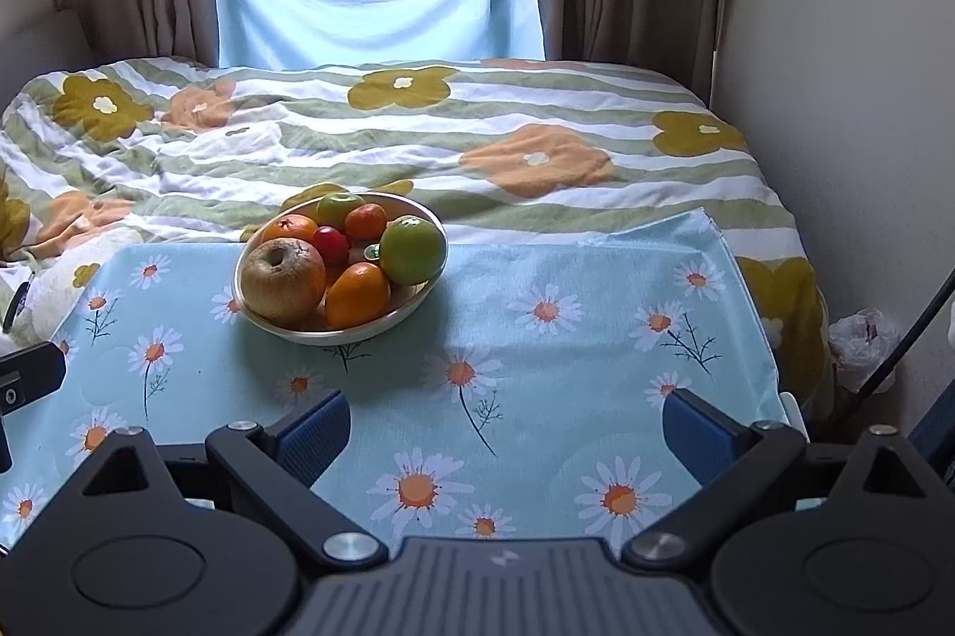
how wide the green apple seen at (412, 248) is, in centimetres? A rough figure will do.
Probably around 5 cm.
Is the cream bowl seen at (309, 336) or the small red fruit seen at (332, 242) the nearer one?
The cream bowl sits closer.
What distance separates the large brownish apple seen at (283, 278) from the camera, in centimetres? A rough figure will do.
38 cm.
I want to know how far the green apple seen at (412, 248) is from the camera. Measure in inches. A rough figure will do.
Approximately 16 in.
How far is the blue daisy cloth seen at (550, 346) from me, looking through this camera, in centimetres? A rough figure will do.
About 42 cm.
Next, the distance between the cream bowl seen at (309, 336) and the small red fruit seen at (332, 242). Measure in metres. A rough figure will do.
Around 0.09 m, point to point.
